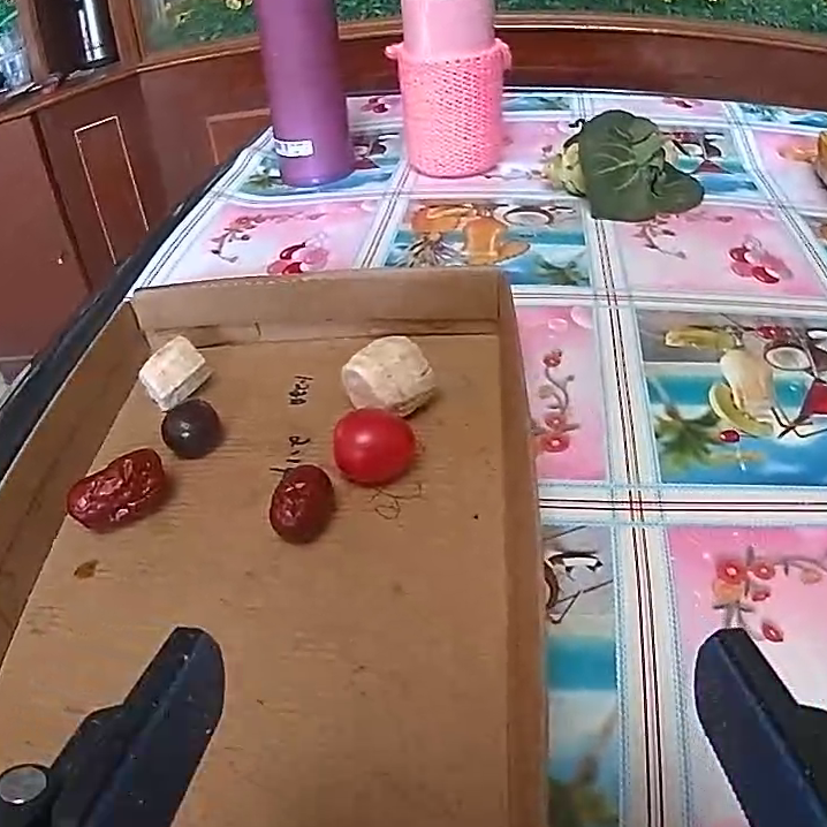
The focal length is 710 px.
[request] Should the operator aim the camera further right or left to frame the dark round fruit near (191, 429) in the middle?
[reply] Left.
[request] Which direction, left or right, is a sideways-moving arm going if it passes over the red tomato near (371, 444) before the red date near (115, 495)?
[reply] Left.
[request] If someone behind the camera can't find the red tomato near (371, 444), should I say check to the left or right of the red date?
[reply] Right.
